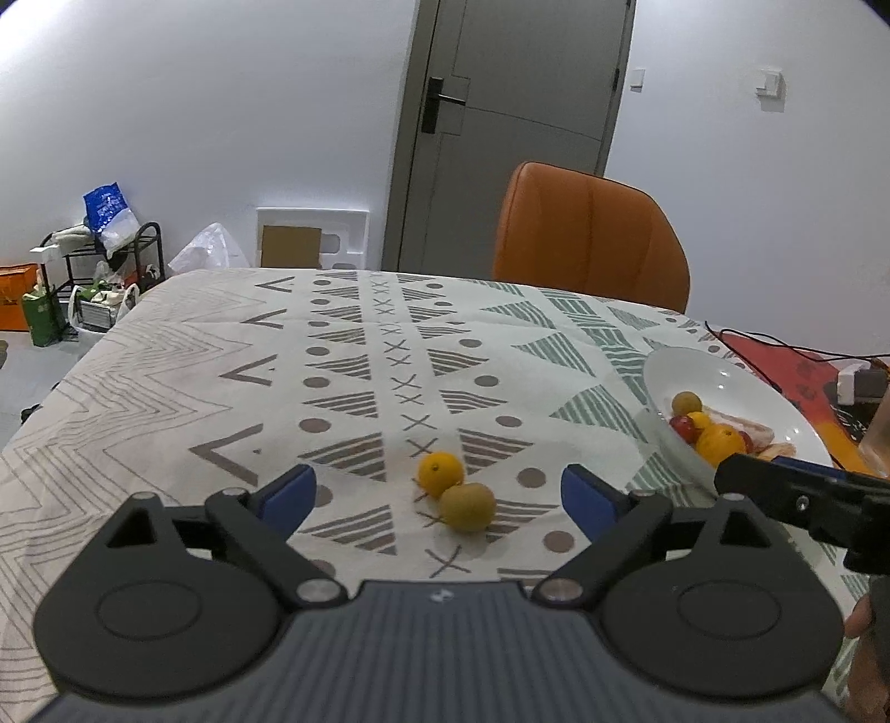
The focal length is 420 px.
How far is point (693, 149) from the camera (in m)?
1.013
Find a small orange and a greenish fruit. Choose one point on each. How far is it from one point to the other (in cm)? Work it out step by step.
Small orange: at (441, 471), depth ~ 20.7 cm
Greenish fruit: at (469, 506), depth ~ 19.1 cm
Difference in the image plane ~ 1.9 cm
Depth difference = 20.7 - 19.1 = 1.6 cm
Straight-line distance = sqrt(difference in the image plane**2 + depth difference**2) = sqrt(1.9**2 + 1.6**2) = 2.5 cm
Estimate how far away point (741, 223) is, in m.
0.874
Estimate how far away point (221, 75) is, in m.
1.119
